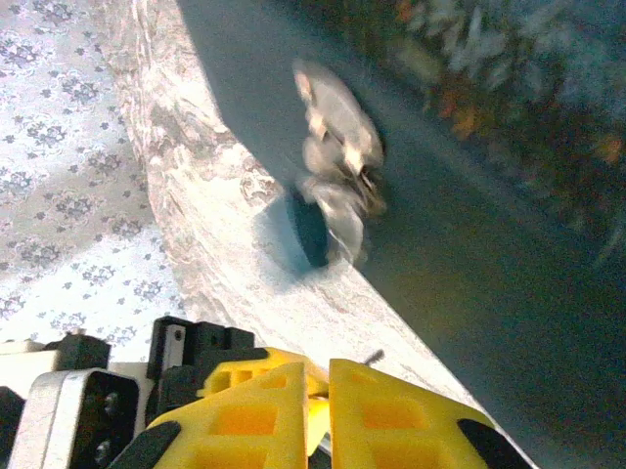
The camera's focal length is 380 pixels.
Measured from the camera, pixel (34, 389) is 14.2cm away.
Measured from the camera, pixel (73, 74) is 59.7cm away.
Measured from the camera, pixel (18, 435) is 13.6cm away.
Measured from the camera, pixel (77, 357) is 15.3cm away.
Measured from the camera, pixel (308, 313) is 36.6cm away.
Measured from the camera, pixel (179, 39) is 37.9cm away.
